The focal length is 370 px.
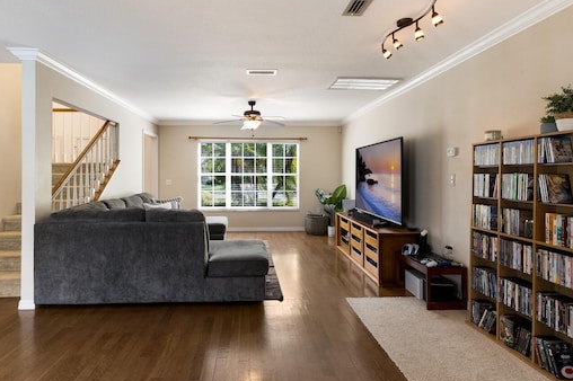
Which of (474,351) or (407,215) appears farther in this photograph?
(407,215)

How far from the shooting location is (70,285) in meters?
3.76

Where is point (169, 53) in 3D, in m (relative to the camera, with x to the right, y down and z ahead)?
(-1.18, -1.39, 3.64)

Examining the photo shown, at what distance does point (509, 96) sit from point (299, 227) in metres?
6.14

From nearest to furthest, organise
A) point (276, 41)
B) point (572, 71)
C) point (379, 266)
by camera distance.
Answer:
point (572, 71)
point (276, 41)
point (379, 266)

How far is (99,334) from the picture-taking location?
319cm

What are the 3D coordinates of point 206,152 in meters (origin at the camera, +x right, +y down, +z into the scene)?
(-1.91, -0.91, 8.74)

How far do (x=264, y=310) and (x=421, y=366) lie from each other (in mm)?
1575

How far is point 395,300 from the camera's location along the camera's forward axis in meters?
4.14

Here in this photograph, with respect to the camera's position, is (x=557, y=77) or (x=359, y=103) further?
(x=359, y=103)

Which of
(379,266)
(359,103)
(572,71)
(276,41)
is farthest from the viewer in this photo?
(359,103)

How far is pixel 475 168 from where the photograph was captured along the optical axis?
3483 mm

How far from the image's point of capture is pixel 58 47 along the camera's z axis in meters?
3.43

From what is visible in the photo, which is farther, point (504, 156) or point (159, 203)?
point (159, 203)

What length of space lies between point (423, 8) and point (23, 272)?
4434 millimetres

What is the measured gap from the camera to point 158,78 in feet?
15.1

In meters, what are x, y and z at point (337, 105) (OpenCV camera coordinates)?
(0.89, -1.51, 6.56)

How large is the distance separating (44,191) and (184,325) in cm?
212

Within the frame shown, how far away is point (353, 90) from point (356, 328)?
3353 millimetres

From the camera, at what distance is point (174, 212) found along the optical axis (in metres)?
3.89

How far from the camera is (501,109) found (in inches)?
132

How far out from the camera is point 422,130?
476cm

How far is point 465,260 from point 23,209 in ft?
14.9
